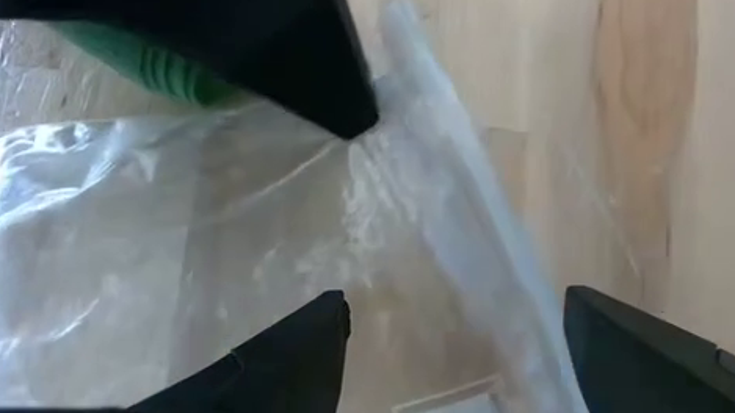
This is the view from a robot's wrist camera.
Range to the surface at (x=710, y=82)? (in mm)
134
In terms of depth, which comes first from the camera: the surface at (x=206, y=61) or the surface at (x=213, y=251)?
surface at (x=206, y=61)
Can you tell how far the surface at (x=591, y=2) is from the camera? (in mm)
141
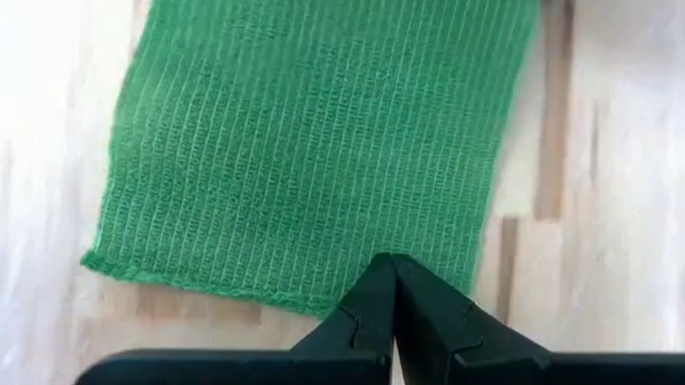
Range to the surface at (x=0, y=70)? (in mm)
97
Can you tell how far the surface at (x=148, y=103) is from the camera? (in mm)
100
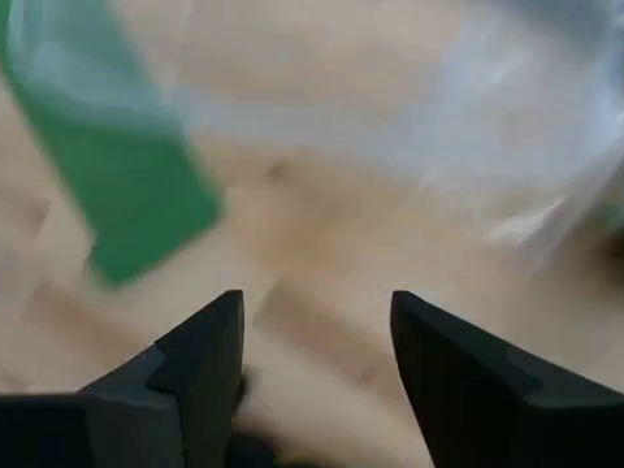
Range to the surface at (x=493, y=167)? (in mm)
328
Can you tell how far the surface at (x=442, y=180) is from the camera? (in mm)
327
